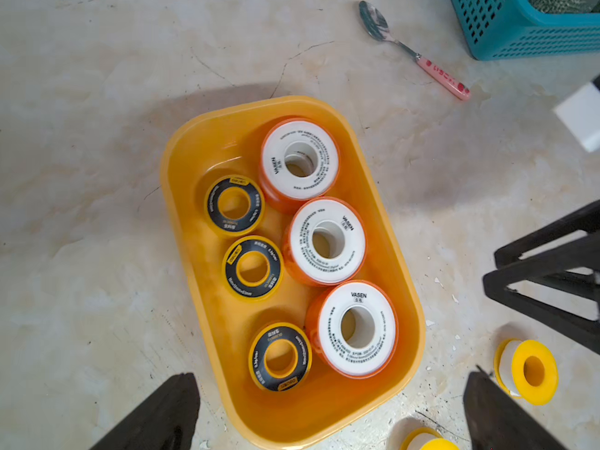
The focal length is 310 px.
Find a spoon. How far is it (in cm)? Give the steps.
Location: (371, 16)
Edge pixels: (359, 9), (462, 99)
Size in the image = √((462 - 359)² + (99 - 9)²) = 137 px
Real size ≈ 16.6 cm
Depth = focal length · real size / size in the image = 310 · 16.6 / 137 = 37.6 cm
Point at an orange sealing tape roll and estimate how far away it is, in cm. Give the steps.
Location: (371, 323)
Edge pixels: (316, 352), (392, 309)
Size in the image = √((392 - 316)² + (352 - 309)²) = 87 px
Real size ≈ 7.2 cm
Depth = focal length · real size / size in the image = 310 · 7.2 / 87 = 25.7 cm
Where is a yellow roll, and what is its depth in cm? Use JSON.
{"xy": [527, 376], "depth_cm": 32.7}
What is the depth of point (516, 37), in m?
0.367
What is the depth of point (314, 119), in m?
0.284
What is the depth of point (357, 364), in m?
0.242
